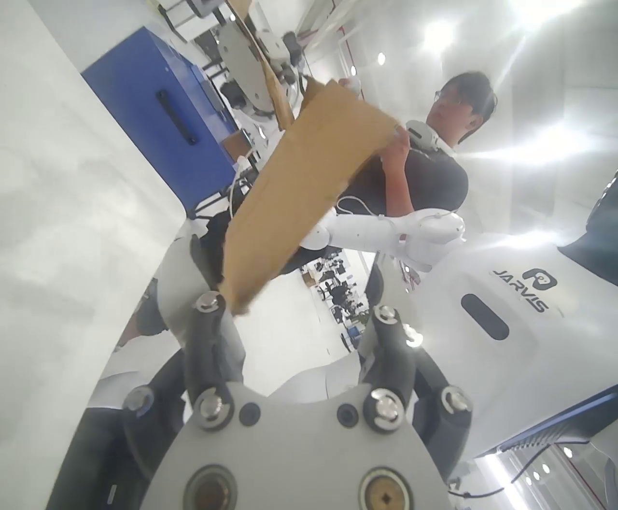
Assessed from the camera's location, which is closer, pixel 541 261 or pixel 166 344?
pixel 541 261

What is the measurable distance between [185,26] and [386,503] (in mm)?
6705

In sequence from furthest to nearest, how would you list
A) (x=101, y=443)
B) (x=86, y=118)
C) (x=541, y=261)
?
(x=101, y=443) → (x=86, y=118) → (x=541, y=261)

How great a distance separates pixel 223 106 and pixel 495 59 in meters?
4.948

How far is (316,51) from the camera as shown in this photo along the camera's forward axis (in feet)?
20.294

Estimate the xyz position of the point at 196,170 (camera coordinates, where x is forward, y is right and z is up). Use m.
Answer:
(0.644, -0.293, 0.237)

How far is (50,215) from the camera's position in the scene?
267 mm

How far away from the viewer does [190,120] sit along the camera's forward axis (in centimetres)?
59.0

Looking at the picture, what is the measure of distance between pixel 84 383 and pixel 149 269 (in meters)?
0.203

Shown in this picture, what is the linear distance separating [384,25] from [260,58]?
23.774ft

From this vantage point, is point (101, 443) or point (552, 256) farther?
point (101, 443)

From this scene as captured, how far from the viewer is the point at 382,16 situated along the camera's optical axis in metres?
4.838

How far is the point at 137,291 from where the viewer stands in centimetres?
34.6

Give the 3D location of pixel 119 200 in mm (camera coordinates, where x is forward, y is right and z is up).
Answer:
(397, -322, 97)

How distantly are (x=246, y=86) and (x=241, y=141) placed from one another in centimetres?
69.1

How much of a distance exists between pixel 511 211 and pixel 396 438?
5.937m

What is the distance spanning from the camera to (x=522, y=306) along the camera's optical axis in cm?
25.3

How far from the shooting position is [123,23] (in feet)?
7.904

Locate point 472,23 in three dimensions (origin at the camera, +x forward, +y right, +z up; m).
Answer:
(3.431, 2.889, 3.885)

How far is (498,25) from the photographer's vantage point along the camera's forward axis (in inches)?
123.83

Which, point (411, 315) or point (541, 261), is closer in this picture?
point (411, 315)

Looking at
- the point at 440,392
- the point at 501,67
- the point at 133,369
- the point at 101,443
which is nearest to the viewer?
the point at 440,392

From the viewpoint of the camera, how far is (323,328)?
5245 mm
